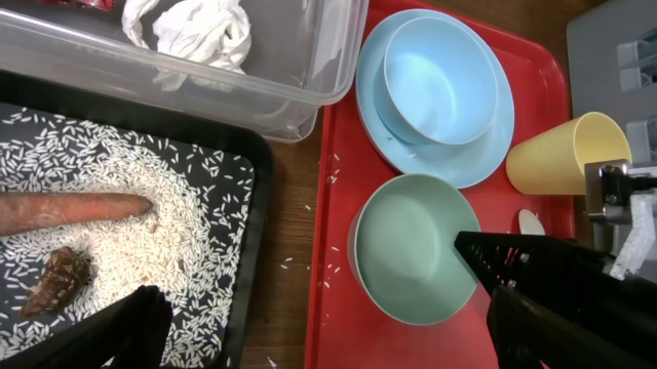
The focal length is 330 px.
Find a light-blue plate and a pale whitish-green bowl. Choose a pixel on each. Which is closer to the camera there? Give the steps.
Light-blue plate: at (459, 163), depth ≈ 33.9 cm
Pale whitish-green bowl: at (414, 275), depth ≈ 30.6 cm
Compare the depths: 30.6 < 33.9
Closer to the camera: pale whitish-green bowl
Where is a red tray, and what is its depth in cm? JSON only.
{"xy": [356, 339], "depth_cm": 28.3}
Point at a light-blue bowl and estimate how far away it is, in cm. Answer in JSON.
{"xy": [436, 82], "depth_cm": 34.8}
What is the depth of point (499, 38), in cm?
38.0
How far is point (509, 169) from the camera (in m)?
0.357
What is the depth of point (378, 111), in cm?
31.3
